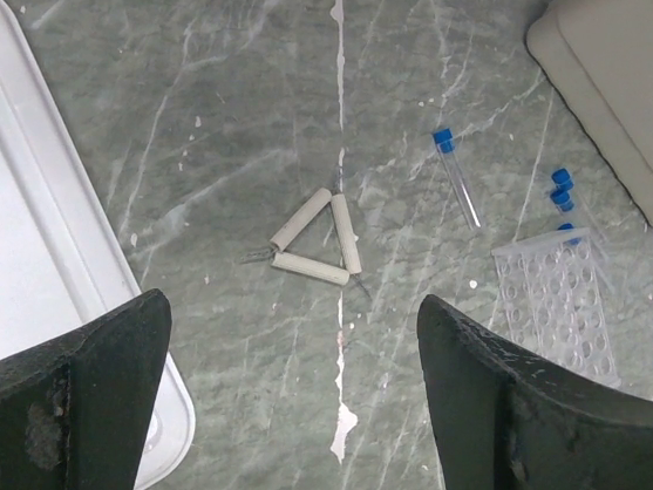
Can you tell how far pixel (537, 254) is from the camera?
424 mm.
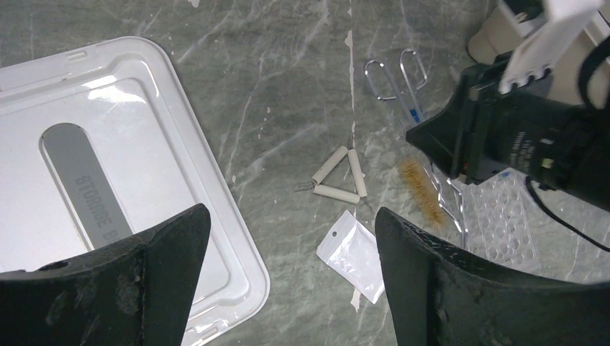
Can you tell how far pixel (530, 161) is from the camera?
218 mm.
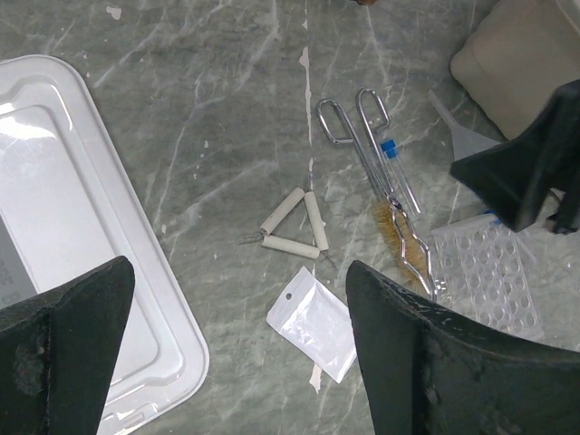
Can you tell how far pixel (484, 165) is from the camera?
305 mm.
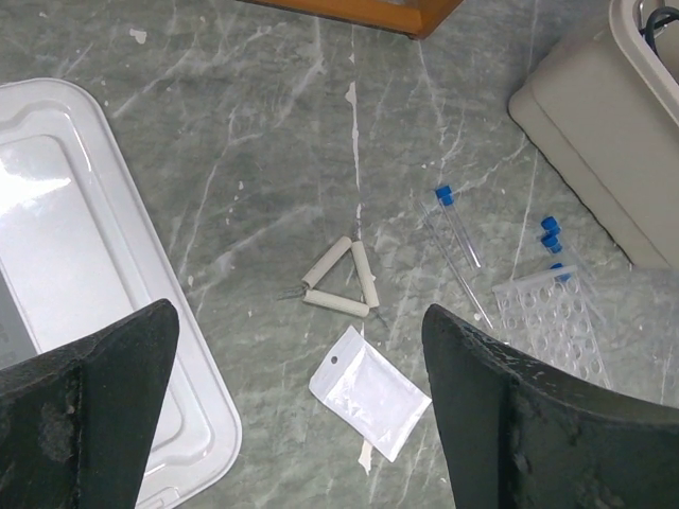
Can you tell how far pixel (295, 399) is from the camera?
338 mm.
